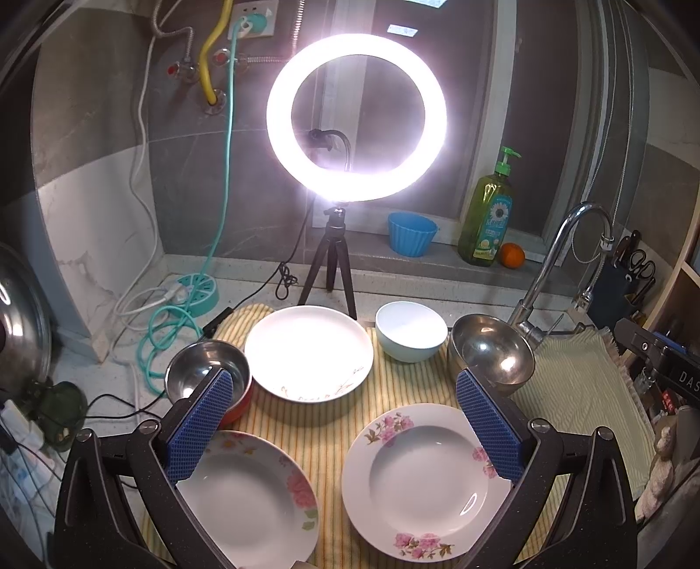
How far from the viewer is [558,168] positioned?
0.547 m

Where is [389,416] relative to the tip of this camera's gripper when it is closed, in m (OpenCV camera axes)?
(0.053, 0.114, 0.164)

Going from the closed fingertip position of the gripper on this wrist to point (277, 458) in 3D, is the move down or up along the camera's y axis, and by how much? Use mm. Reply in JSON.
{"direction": "down", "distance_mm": 137}

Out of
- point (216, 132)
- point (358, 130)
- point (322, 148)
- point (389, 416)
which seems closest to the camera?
point (389, 416)

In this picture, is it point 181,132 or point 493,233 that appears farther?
point 493,233

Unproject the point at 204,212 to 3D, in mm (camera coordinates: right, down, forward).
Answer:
(-294, -165, 494)

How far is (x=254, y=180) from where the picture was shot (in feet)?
1.507

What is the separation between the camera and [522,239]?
675mm

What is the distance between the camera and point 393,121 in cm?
50.0

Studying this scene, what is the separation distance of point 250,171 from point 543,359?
2.214 feet

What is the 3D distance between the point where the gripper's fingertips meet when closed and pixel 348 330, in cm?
28.3

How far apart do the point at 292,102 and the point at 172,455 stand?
0.374 m

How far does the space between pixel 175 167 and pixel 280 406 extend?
0.494 metres

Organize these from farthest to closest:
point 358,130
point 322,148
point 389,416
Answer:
point 358,130, point 322,148, point 389,416

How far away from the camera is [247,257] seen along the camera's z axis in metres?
0.554

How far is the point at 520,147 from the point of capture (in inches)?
20.53

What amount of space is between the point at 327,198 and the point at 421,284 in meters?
0.300

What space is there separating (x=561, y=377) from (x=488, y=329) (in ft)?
0.718

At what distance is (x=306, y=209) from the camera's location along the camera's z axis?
49.5 cm

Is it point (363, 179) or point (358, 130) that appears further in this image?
point (358, 130)

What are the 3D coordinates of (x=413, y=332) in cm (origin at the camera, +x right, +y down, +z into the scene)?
(9.9, 6.1, 38.2)

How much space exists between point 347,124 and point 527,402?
0.632m

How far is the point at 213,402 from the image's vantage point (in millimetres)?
88

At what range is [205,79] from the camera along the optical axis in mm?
301

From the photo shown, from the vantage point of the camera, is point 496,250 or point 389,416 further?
point 496,250

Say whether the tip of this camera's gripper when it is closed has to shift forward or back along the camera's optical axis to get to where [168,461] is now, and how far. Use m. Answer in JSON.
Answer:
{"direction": "back", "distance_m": 0.076}

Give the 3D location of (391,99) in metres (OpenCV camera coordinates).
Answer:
(0.100, -0.415, 0.470)
